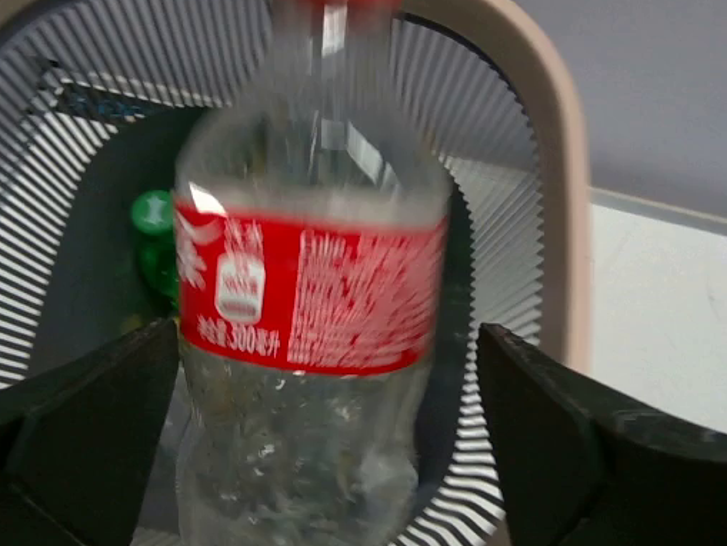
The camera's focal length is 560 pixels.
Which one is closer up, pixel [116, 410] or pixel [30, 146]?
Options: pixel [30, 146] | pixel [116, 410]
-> pixel [116, 410]
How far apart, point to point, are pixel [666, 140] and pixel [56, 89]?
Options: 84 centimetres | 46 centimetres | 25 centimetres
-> 46 centimetres
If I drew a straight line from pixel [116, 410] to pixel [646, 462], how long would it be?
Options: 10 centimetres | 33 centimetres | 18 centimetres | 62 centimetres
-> 10 centimetres
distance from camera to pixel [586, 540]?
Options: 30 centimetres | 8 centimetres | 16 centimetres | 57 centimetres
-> 8 centimetres
